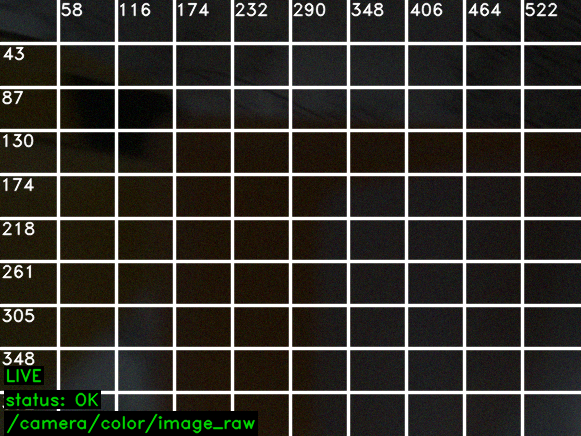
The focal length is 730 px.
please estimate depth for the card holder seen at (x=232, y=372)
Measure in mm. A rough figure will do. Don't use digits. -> one hundred five millimetres
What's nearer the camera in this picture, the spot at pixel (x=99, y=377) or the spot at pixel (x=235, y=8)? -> the spot at pixel (x=235, y=8)
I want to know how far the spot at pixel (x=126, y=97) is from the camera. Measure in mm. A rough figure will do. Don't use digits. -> one hundred forty-two millimetres
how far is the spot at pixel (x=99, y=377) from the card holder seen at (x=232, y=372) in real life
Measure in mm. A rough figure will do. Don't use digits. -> one hundred fifty millimetres
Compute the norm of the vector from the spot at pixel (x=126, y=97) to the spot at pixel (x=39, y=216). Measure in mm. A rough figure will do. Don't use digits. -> fifty-three millimetres
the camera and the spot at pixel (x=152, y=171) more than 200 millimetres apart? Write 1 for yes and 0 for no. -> 0
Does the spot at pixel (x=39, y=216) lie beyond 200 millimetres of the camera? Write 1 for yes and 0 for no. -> 0
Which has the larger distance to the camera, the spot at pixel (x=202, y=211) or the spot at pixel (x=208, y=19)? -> the spot at pixel (x=208, y=19)
